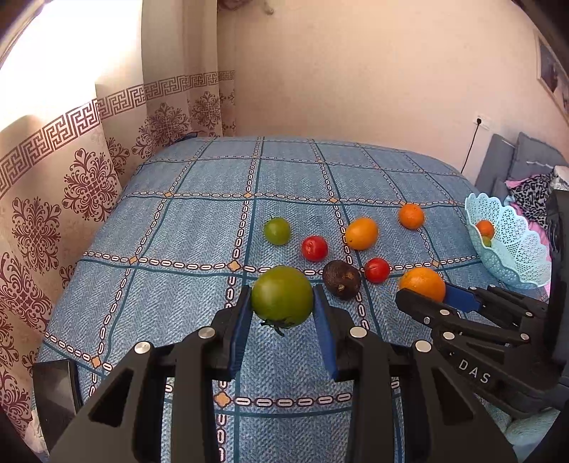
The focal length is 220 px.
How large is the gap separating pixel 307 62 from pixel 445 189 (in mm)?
902

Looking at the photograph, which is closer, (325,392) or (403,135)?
(325,392)

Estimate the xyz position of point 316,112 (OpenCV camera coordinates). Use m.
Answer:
(0.176, -0.635, 1.000)

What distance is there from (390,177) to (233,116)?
2.933 feet

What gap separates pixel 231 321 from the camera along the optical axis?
3.33 inches

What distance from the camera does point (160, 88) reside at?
42.2 cm

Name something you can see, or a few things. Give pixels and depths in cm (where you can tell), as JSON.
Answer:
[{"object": "cable", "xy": [472, 142]}, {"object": "blue checked bedspread", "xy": [185, 228], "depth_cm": 25.8}, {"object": "large green tomato", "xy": [282, 296], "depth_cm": 10.5}]

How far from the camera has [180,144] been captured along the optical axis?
46.8 cm

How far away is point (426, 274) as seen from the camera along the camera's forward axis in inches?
5.58

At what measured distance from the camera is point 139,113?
34.2 cm

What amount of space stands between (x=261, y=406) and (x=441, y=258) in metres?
0.280

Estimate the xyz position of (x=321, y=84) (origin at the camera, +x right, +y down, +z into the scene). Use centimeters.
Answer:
(19.4, -75.3, 89.3)

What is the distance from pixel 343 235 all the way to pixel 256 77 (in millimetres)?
1018

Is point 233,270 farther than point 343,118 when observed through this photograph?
No

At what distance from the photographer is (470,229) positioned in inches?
9.05

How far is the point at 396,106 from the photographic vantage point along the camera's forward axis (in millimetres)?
919

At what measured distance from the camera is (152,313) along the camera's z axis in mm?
173

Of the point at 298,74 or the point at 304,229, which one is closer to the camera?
the point at 304,229
